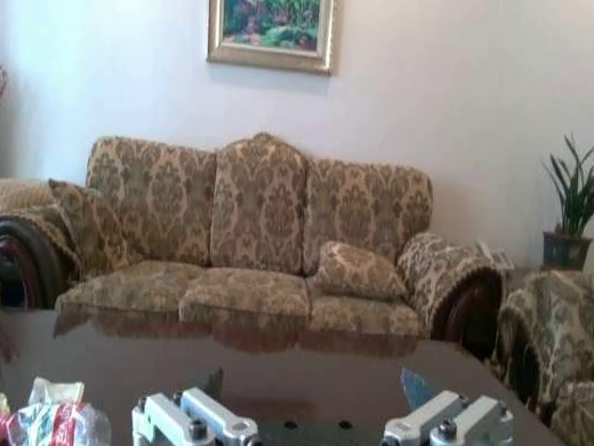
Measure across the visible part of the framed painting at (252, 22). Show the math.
Physical size ~ 76.2 cm
Edges: (209, 21), (333, 25)
Size in pixels = sqrt((333 - 209)**2 + (25 - 21)**2) = 124 px
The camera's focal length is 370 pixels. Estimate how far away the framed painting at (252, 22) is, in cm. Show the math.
Distance = focal length * physical size / size in pixels = 370 * 76.2 / 124 = 227.4 cm
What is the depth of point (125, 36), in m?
2.28
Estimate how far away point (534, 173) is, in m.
2.41
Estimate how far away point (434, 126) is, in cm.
237.2
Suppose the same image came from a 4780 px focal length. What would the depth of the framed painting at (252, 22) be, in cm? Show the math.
Distance = focal length * physical size / size in pixels = 4780 * 76.2 / 124 = 2937.4 cm
